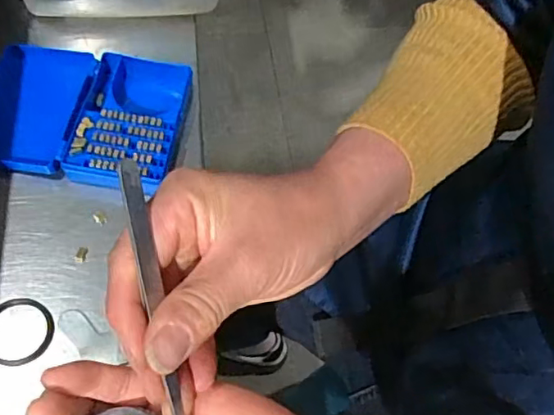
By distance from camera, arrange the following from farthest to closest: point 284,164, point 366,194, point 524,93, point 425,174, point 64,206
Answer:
1. point 284,164
2. point 64,206
3. point 524,93
4. point 425,174
5. point 366,194

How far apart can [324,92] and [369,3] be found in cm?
31.9

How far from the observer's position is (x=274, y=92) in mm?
1310

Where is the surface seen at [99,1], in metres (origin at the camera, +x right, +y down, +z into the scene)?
(-0.139, -0.161, 0.444)

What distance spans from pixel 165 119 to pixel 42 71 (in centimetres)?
12.2

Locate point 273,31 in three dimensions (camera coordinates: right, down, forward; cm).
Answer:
(-1.0, -42.1, 138.3)

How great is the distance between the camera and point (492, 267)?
34.7 cm

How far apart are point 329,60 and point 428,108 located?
110.7cm

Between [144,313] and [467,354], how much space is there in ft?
0.711

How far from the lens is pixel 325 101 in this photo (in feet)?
4.286

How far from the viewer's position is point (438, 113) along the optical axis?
310 mm

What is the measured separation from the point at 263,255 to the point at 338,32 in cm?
128.1

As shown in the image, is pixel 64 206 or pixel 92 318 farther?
pixel 64 206

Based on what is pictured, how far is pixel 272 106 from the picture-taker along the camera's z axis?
1280 mm

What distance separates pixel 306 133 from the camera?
125.4 centimetres

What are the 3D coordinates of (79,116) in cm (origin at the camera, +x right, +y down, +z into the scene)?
(-13.7, -6.3, 39.0)

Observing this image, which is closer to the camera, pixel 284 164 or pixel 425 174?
pixel 425 174

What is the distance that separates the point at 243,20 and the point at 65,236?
1102 mm

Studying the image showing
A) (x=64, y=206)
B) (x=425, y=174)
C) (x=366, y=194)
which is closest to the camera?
(x=366, y=194)

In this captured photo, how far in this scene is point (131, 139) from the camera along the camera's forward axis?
1.249 feet

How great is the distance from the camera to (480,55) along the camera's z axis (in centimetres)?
32.6

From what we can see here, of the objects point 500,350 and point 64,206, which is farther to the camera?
point 64,206

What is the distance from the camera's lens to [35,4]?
436mm
